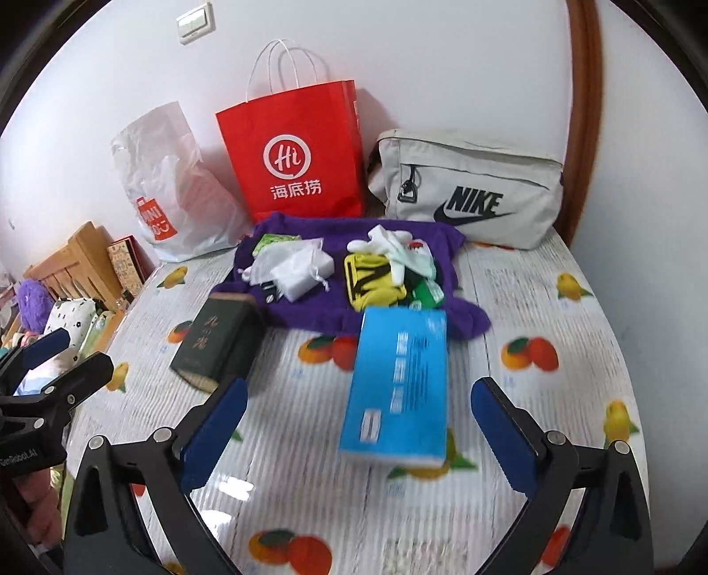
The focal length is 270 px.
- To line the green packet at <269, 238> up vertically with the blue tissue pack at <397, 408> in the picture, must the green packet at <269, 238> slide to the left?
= no
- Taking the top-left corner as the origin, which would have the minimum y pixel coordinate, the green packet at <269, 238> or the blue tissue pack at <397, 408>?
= the green packet
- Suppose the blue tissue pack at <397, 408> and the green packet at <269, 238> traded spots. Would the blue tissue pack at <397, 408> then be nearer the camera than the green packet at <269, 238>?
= no
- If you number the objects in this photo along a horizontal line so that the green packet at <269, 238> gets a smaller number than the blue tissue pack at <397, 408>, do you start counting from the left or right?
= left
